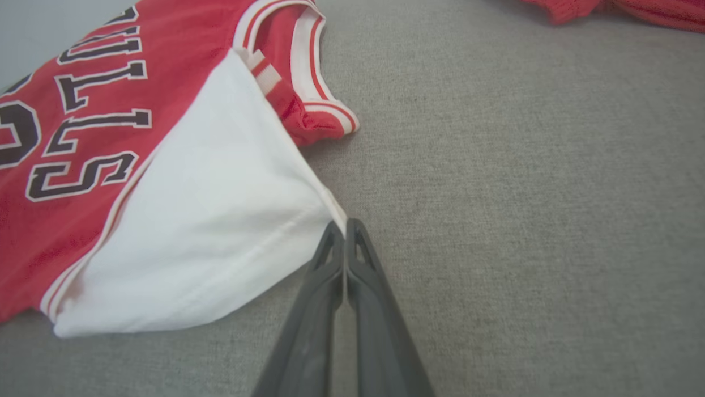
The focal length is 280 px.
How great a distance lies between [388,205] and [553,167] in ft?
0.28

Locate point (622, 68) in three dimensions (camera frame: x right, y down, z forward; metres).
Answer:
(0.170, -0.082, 0.171)

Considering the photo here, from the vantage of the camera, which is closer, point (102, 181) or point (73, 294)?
point (73, 294)

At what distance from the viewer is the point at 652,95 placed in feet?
0.51

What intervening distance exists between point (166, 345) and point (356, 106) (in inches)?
6.47

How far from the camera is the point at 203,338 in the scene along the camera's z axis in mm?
113

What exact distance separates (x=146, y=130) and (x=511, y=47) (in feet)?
0.84

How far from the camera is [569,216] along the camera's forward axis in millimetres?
120

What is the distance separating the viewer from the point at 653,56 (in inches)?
6.87

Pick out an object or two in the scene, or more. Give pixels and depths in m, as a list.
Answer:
- garment (179, 210): 0.120 m

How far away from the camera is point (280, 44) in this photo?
0.22m

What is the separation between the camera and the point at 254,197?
0.11m

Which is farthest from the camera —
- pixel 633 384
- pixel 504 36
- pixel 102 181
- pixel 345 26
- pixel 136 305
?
pixel 345 26

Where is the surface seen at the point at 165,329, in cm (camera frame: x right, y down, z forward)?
(-8.2, 5.7, 11.6)

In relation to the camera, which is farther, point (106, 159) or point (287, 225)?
point (106, 159)

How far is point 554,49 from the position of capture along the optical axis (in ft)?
0.63

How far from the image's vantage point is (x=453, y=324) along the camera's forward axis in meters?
0.10

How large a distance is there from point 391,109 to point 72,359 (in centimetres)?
21.3
